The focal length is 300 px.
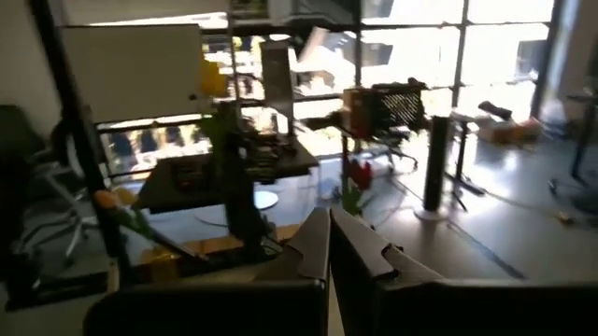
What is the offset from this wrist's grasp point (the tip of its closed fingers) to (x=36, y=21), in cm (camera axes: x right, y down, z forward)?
(-54.9, -31.2, 49.5)

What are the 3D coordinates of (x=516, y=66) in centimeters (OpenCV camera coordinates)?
(319.0, -152.9, 452.7)

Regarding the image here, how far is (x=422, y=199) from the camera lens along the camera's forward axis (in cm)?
288.0

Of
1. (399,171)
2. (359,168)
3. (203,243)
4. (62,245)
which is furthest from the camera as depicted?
(399,171)

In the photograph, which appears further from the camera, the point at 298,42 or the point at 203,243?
the point at 298,42

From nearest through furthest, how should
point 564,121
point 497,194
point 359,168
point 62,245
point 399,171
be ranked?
point 359,168 → point 62,245 → point 497,194 → point 399,171 → point 564,121

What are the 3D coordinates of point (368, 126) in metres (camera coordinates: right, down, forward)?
(0.549, -0.357, 2.604)

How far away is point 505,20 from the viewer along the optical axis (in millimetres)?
4241

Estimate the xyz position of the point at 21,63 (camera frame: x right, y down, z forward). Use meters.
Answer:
(-2.534, -0.933, 2.692)

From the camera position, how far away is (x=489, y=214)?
8.985 feet

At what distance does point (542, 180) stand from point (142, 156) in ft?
14.665

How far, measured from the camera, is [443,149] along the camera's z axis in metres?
2.598

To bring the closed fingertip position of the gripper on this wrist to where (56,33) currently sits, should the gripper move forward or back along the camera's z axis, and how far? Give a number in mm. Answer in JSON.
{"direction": "forward", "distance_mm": 514}

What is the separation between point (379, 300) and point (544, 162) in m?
4.809

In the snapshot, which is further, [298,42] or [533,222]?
[298,42]

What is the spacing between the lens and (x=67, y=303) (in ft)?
2.618

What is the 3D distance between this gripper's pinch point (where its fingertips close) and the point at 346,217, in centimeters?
1.7

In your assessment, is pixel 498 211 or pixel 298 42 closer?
pixel 498 211

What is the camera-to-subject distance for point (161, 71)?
10.031 ft

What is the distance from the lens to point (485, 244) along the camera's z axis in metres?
2.329

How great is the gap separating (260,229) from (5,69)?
3.256 meters

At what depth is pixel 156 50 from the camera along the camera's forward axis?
9.840 ft

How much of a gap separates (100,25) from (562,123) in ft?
19.689

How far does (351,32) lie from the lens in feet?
12.278

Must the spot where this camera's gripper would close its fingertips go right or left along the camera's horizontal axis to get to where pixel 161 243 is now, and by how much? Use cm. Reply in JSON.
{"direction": "left", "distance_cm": 40.3}

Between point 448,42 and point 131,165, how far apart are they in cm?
434.0

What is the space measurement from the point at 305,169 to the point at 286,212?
1.697 metres
